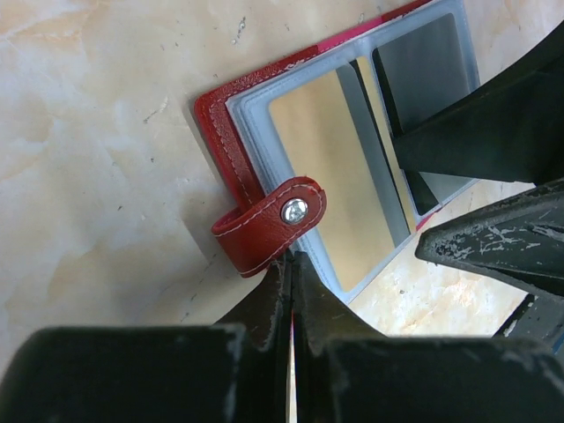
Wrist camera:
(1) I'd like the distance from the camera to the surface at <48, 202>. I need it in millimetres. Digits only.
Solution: 110
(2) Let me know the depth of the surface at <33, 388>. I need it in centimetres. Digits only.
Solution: 3.1
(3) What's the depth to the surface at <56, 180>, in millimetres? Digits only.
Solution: 110
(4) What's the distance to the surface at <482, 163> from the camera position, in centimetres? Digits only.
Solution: 17.4
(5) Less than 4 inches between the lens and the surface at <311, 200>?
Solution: no
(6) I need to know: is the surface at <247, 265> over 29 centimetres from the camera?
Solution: no
